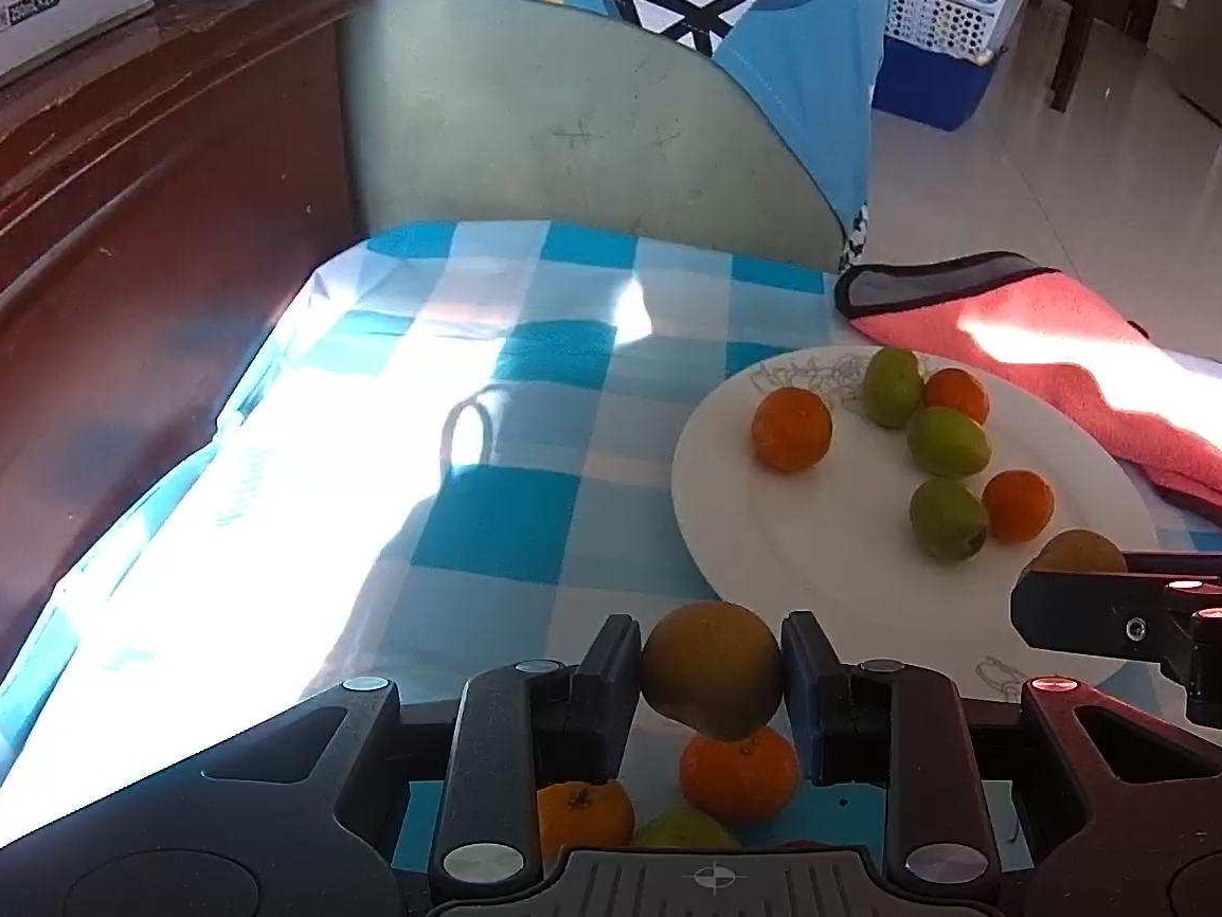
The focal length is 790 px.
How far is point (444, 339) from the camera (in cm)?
38.2
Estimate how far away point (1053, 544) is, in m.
0.184
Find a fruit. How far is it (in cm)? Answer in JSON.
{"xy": [713, 673], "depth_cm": 13.2}
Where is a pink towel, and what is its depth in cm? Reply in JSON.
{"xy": [1219, 444], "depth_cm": 34.3}
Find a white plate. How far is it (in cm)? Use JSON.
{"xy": [824, 540], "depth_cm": 29.5}
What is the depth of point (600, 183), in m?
0.448
